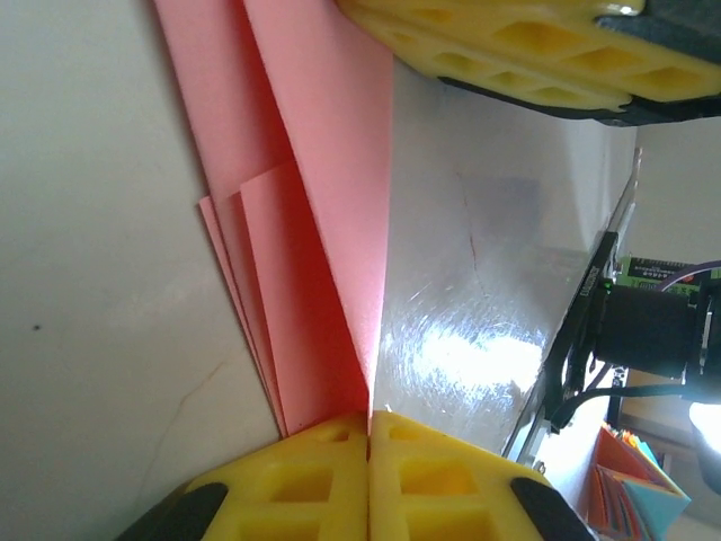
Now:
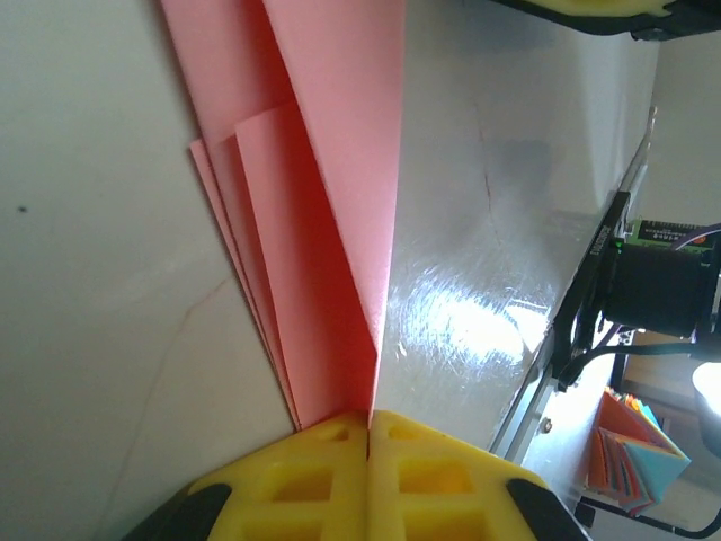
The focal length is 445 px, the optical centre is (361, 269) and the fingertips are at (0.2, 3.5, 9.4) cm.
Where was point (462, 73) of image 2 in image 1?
[446, 147]
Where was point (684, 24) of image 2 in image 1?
[639, 118]
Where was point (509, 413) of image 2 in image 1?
[504, 453]
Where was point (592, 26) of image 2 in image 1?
[561, 113]
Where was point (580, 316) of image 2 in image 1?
[571, 357]
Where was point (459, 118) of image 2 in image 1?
[443, 187]
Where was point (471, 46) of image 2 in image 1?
[454, 122]
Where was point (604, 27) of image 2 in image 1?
[572, 114]
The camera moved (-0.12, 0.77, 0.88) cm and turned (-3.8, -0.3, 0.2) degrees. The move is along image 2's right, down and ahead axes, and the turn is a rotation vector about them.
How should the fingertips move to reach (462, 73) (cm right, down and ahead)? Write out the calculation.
Match in image 1: (446, 147)
Lens distortion: small
With the camera's turn undone = (446, 147) rotated by (3.8, 0.3, -0.2) degrees = (450, 114)
Parallax in y = 114 - 73 = 41 px
Pixels from centre = 114 - 269 = -155 px
Depth = (focal length * move down - pixels from centre * move ahead) / parallax = (445 * 0.77 - (-155) * 0.88) / 41 = (342.65 - (-136.4)) / 41 = 479.05 / 41 = 11.7 cm
Right of the camera = (x - centre x) * depth / focal length = (462 - 361) * 11.7 / 445 = 2.7 cm
Down from the camera = (y - centre y) * depth / focal length = (73 - 269) * 11.7 / 445 = -5.2 cm
Offset = (right, down, depth) - fingertips = (2.7, -5.2, 11.7) - (0.2, 3.5, 9.4) = (2.5, -8.7, 2.3) cm
Between the fingers? no
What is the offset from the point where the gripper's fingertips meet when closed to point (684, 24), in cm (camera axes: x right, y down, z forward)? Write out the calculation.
Match in image 1: (639, 118)
Lens distortion: small
With the camera's turn undone = (639, 118) rotated by (3.8, 0.3, -0.2) degrees = (649, 83)
Parallax in y = 83 - 24 = 59 px
Pixels from centre = 83 - 269 = -186 px
Depth = (focal length * move down - pixels from centre * move ahead) / parallax = (445 * 0.77 - (-186) * 0.88) / 59 = (342.65 - (-163.68)) / 59 = 506.33 / 59 = 8.6 cm
Right of the camera = (x - centre x) * depth / focal length = (684 - 361) * 8.6 / 445 = 6.2 cm
Down from the camera = (y - centre y) * depth / focal length = (24 - 269) * 8.6 / 445 = -4.7 cm
Offset = (right, down, depth) - fingertips = (6.2, -4.7, 8.6) - (0.2, 3.5, 9.4) = (6.0, -8.2, -0.8) cm
Between the fingers? no
